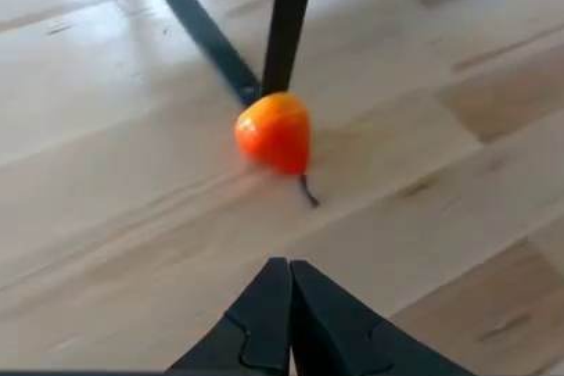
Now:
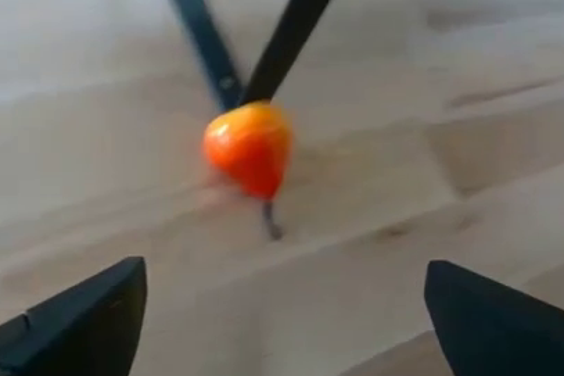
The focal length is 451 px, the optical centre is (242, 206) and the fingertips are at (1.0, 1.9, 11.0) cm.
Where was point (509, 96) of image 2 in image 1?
[515, 48]
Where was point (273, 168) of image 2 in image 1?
[300, 146]
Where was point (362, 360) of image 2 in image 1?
[415, 298]
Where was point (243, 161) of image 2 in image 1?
[271, 143]
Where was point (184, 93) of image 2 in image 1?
[214, 106]
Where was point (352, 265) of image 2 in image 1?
[390, 218]
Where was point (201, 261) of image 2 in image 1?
[251, 234]
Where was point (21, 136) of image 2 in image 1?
[89, 164]
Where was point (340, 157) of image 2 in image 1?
[361, 131]
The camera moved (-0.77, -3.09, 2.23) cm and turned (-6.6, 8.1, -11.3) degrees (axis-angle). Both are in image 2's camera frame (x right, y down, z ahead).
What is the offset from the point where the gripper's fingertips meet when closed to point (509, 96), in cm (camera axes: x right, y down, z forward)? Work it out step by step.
Same point in image 1: (515, 48)
Lens distortion: small
Corrected for the turn = (515, 48) rotated by (6.6, -8.1, 11.3) degrees = (472, 52)
Shift in y = 52 - 96 = -44 px
Pixels from centre = 52 - 206 = -154 px
Depth = (focal length × move down - pixels from centre × move ahead) / shift = (451 × (-3.09) - (-154) × 2.23) / (-44) = (-1393.59 - (-343.42)) / (-44) = -1050.17 / (-44) = 23.9 cm
Right of the camera ≈ 14.3 cm
Down from the camera ≈ -5.9 cm
From the fingertips = (right, down, depth) - fingertips = (14.3, -5.9, 23.9) - (1.0, 1.9, 11.0) = (13.3, -7.8, 12.9) cm
Is that point where the fingertips would close? no
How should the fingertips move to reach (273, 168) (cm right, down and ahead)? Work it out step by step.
Same point in image 1: (300, 146)
Lens distortion: small
Corrected for the turn = (300, 146) rotated by (6.6, -8.1, 11.3) degrees = (253, 100)
Shift in y = 100 - 168 = -68 px
Pixels from centre = 100 - 206 = -106 px
Depth = (focal length × move down - pixels from centre × move ahead) / shift = (451 × (-3.09) - (-106) × 2.23) / (-68) = (-1393.59 - (-236.38)) / (-68) = -1157.21 / (-68) = 17.0 cm
Right of the camera = (x - centre x) × depth / focal length = (273 - 242) × 17.0 / 451 = 1.2 cm
Down from the camera = (y - centre y) × depth / focal length = (168 - 206) × 17.0 / 451 = -1.4 cm
From the fingertips = (right, down, depth) - fingertips = (1.2, -1.4, 17.0) - (1.0, 1.9, 11.0) = (0.2, -3.3, 6.0) cm
Is that point where the fingertips would close? no
